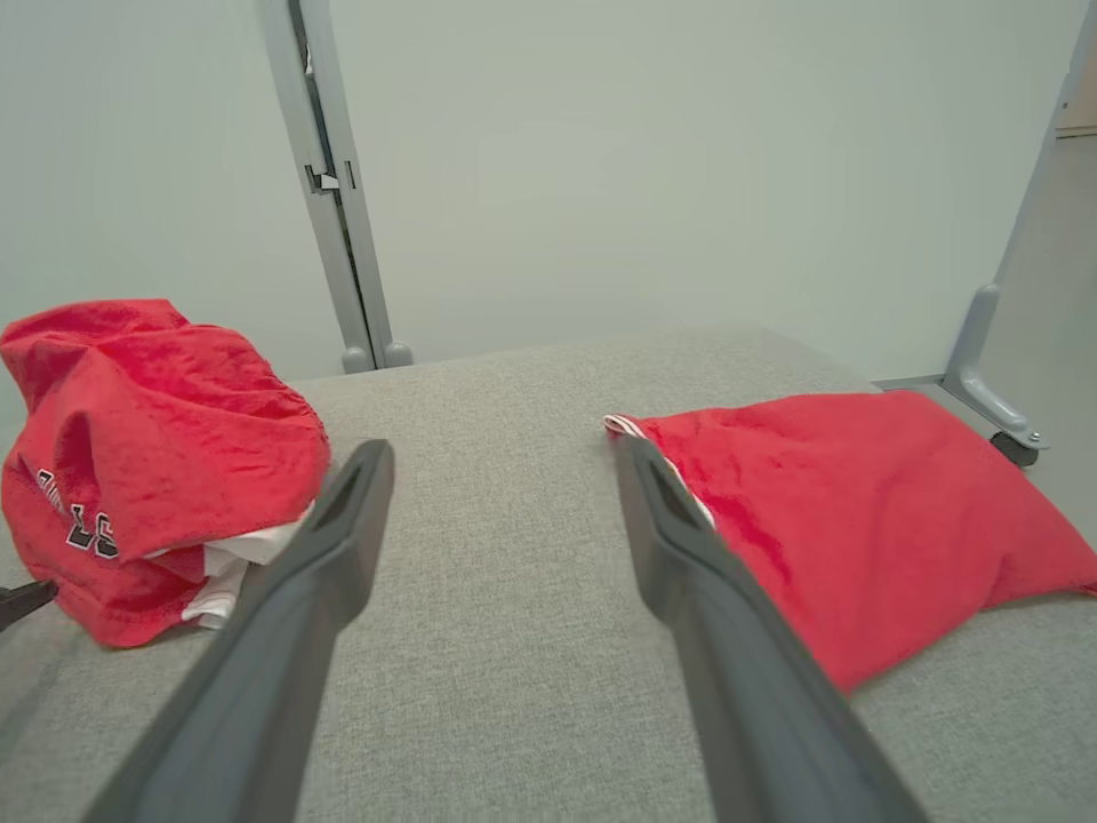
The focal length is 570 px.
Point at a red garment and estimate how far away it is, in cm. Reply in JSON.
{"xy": [167, 458], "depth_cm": 26.7}
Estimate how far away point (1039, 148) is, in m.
0.751
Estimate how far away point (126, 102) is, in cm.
66.6
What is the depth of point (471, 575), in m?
0.298
